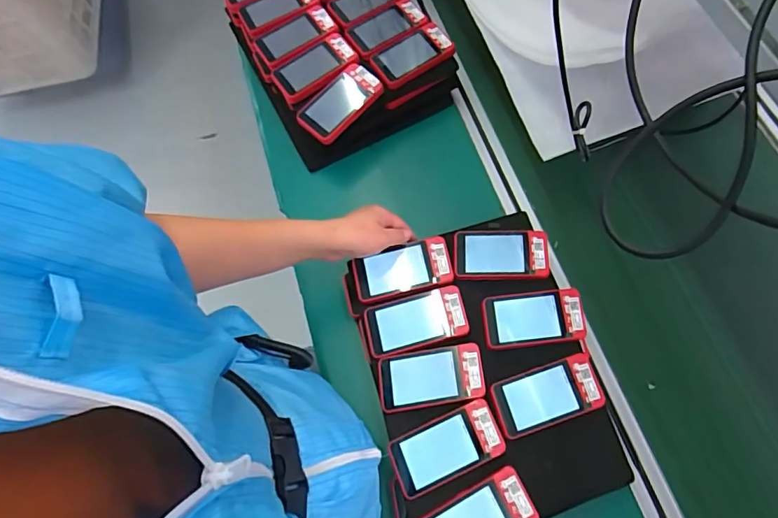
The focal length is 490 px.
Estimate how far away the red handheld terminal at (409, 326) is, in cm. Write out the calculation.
Endpoints: (363, 333), (464, 308)
Physical size ~ 12.6 cm
Size in pixels = sqrt((464 - 363)**2 + (333 - 308)**2) = 104 px
Distance = focal length * physical size / size in pixels = 490 * 12.6 / 104 = 59.4 cm
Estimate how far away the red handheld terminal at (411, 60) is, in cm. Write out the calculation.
Endpoints: (378, 76), (447, 36)
Physical size ~ 12.1 cm
Size in pixels = sqrt((447 - 378)**2 + (76 - 36)**2) = 80 px
Distance = focal length * physical size / size in pixels = 490 * 12.1 / 80 = 74.1 cm
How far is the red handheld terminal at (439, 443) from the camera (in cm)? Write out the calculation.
Endpoints: (395, 474), (496, 423)
Physical size ~ 12.5 cm
Size in pixels = sqrt((496 - 395)**2 + (474 - 423)**2) = 113 px
Distance = focal length * physical size / size in pixels = 490 * 12.5 / 113 = 54.2 cm
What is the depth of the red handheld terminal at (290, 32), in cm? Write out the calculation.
Endpoints: (260, 54), (330, 17)
Physical size ~ 12.0 cm
Size in pixels = sqrt((330 - 260)**2 + (54 - 17)**2) = 79 px
Distance = focal length * physical size / size in pixels = 490 * 12.0 / 79 = 74.4 cm
